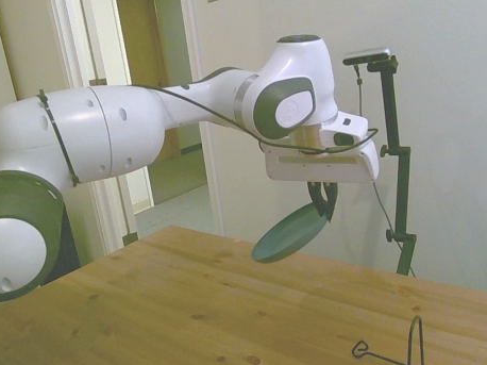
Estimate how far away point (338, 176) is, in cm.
71.7
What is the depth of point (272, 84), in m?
0.58
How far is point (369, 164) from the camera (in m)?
0.67
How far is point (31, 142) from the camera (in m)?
0.42
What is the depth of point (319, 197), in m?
0.77
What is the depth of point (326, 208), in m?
0.78
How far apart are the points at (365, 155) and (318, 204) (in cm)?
15.2
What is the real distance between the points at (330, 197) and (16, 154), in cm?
52.6
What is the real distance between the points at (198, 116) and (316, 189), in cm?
26.2
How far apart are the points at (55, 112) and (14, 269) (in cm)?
16.3
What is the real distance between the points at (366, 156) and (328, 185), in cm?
10.3
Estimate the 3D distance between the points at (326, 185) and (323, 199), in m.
0.04
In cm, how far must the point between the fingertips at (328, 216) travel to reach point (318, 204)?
3.8
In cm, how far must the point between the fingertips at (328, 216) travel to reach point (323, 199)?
4.3
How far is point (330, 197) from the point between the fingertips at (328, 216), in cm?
5.7
